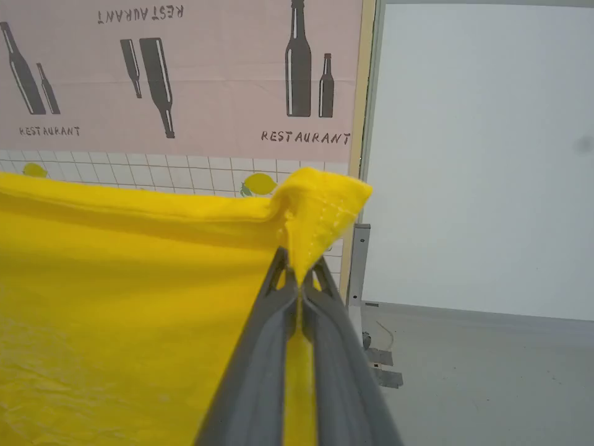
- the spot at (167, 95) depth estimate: 59.4 cm
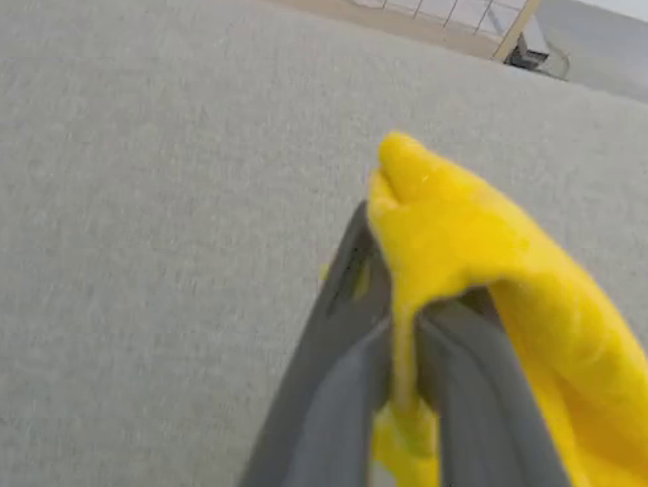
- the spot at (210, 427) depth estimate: 22.9 cm
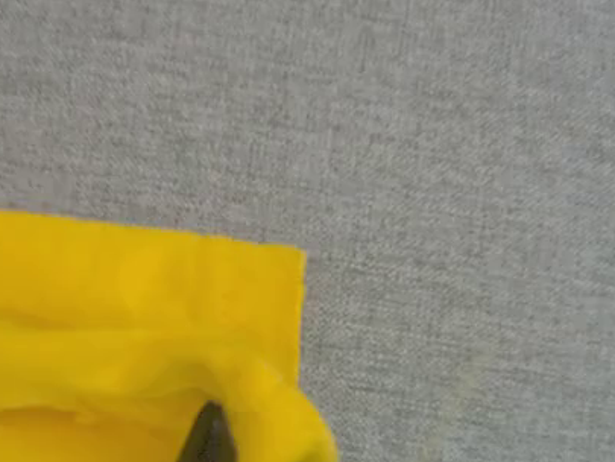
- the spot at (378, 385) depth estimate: 13.5 cm
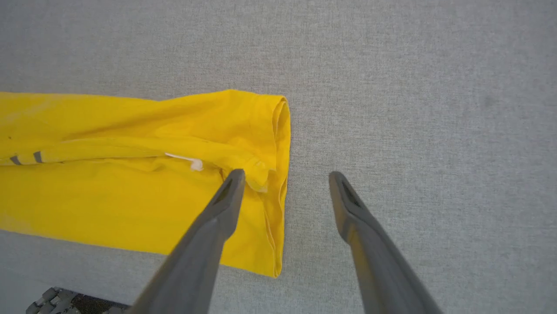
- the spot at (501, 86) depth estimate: 15.9 cm
